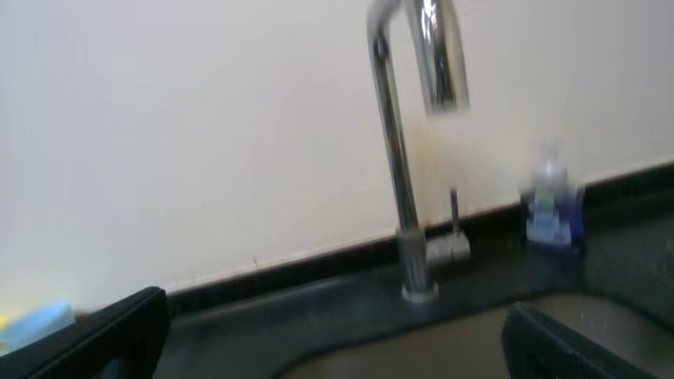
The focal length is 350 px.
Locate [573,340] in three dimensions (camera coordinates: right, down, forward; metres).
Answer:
(0.052, 0.032, 0.074)

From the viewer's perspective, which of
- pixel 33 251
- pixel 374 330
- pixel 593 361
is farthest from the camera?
pixel 33 251

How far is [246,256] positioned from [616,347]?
0.445 m

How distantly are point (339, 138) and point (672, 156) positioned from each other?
1.696ft

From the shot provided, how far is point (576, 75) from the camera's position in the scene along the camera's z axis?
0.485 metres

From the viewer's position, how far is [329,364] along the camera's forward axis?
1.244ft

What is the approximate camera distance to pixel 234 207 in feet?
1.634

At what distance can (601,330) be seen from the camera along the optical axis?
1.120 feet

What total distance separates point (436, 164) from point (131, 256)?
46.8 centimetres

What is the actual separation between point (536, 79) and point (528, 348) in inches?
19.71

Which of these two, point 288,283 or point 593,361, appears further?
point 288,283

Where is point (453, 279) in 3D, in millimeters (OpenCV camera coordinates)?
(155, 113, 450)

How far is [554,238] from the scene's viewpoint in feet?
1.479

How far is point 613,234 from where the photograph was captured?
457mm

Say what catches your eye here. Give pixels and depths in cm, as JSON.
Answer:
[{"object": "chrome faucet", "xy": [396, 148], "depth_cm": 39.7}, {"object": "small blue bottle", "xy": [550, 216], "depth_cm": 44.7}]

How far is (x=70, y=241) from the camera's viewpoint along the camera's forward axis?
1.615 feet

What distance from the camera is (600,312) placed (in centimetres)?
36.4
